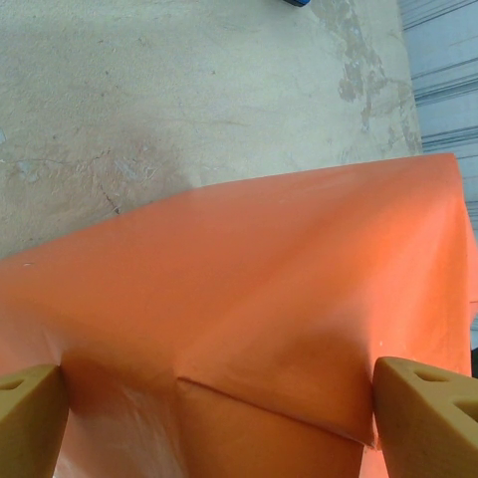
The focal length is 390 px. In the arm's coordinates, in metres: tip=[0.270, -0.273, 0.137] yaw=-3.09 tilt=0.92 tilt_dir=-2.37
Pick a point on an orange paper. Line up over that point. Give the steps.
Orange paper: at (218, 321)
Going straight down, the gripper lands at: (214, 378)
Offset right in the image ≈ -0.015 m
Offset up in the image ≈ 0.016 m
Image right, in the arm's axes = (cos(yaw), sin(yaw)) = (cos(-3.09), sin(-3.09)) = (-0.999, -0.052)
Image up, in the arm's axes = (-sin(yaw), cos(yaw)) = (0.052, -0.999)
Move = offset right × image right + offset up × image up = -0.015 × (-0.999, -0.052) + 0.016 × (0.052, -0.999) = (0.016, -0.015) m
New position = tip + move = (0.270, -0.273) + (0.016, -0.015) = (0.286, -0.288) m
Distance to move = √(0.016² + (-0.015)²) = 0.022 m
Already lined up (within 0.02 m)? 0.022 ≥ 0.02, so no
